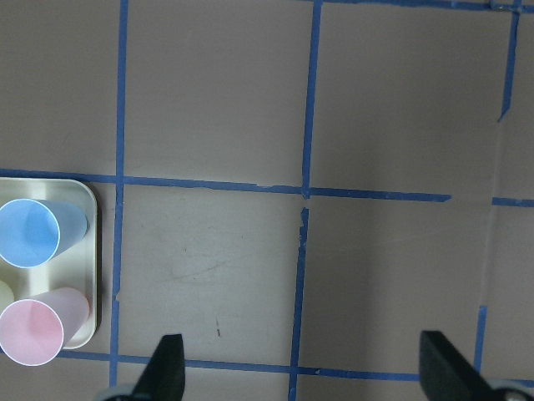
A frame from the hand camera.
How far do I shift left or right to line up with the IKEA cup located at (x=39, y=230)? -> Left: 0.302 m
